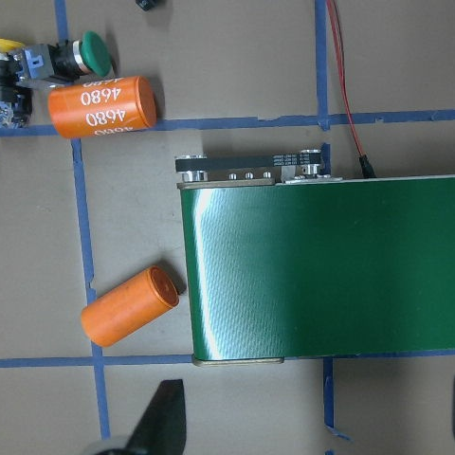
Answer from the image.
Question: Please report the left/right offset of the green button @ (94, 51) from the gripper.
A. 18 centimetres to the right
B. 18 centimetres to the left
Answer: B.

Question: What vertical offset, in the gripper frame, lies between the green button @ (94, 51) and the gripper's approach axis?
A. 18 centimetres up
B. 18 centimetres down
Answer: A.

Question: What is the depth gap between the gripper fingertips and the green button @ (94, 51), along the approach direction only?
A. 24 centimetres
B. 11 centimetres
Answer: A.

